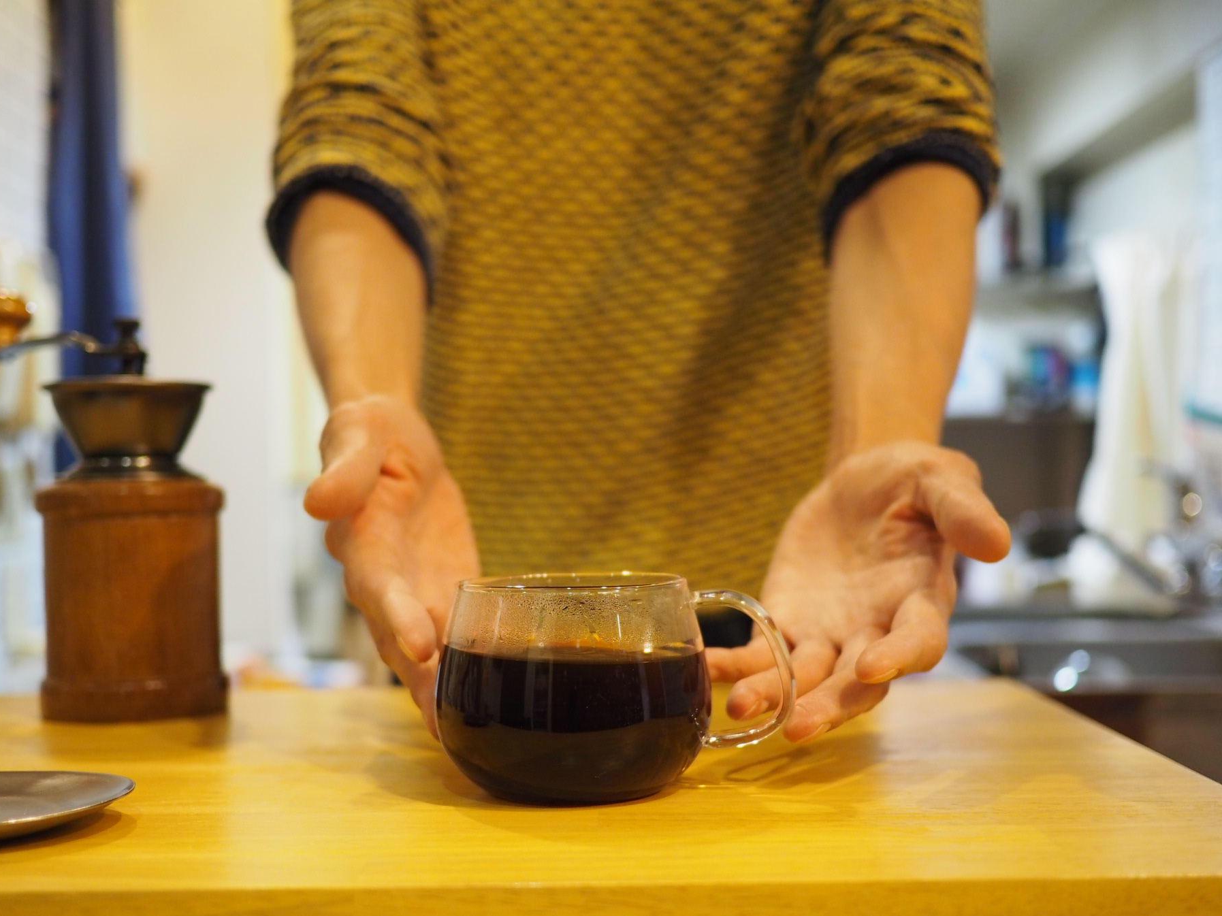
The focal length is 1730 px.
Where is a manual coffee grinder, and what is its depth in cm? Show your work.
Location: (124, 538)
Opposite edges: (82, 333), (153, 718)
Size in the image = √((153 - 82)² + (718 - 333)²) = 391 px
Real size ≈ 16.4 cm
Distance = focal length × real size / size in the image = 1730 × 16.4 / 391 = 72.6 cm
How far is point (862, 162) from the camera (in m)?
0.769
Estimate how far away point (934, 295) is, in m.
0.759
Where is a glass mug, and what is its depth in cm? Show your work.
Location: (585, 684)
Opposite edges: (435, 695), (792, 668)
Size in the image = √((792 - 435)² + (695 - 668)²) = 358 px
Real size ≈ 11.6 cm
Distance = focal length × real size / size in the image = 1730 × 11.6 / 358 = 56.1 cm
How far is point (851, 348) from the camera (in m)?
0.768
